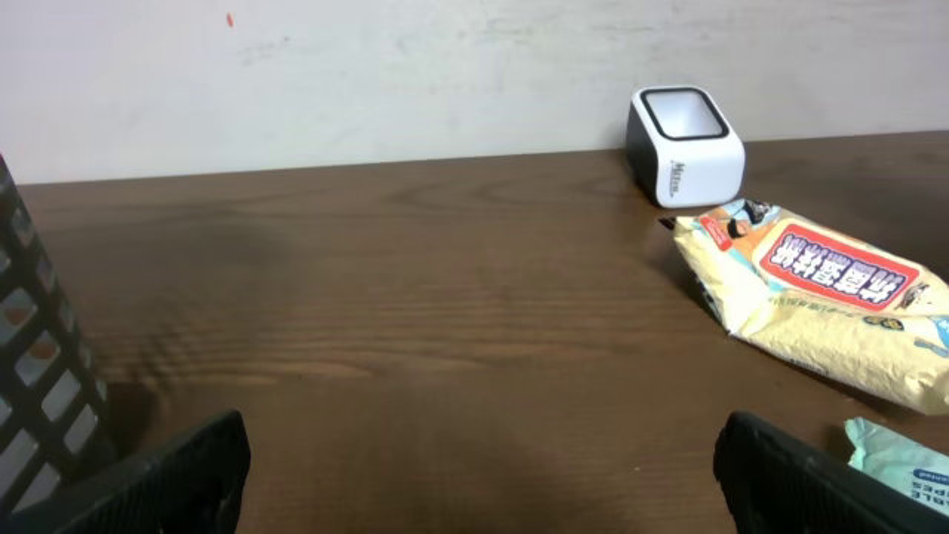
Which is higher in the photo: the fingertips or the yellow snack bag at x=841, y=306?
The yellow snack bag at x=841, y=306

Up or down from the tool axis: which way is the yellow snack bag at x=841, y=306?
Down

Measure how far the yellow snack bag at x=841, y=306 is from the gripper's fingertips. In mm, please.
Approximately 308 millimeters

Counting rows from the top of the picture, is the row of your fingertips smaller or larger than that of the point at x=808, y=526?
Smaller

